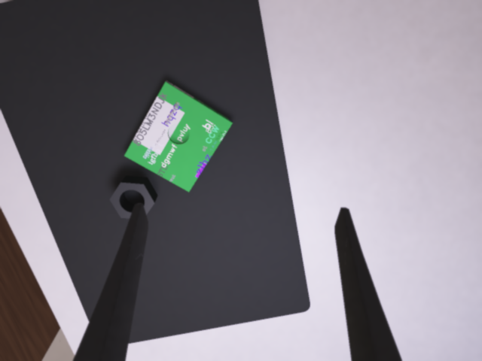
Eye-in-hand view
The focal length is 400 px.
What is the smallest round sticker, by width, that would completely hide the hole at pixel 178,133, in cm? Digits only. 2.1
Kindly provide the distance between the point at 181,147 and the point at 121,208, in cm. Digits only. 8.7
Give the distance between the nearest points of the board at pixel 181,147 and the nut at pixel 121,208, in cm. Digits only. 1.1
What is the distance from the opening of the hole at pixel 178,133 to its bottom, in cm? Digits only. 0.4
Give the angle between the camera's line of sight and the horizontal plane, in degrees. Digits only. 69
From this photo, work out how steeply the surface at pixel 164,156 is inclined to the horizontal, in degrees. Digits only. 0
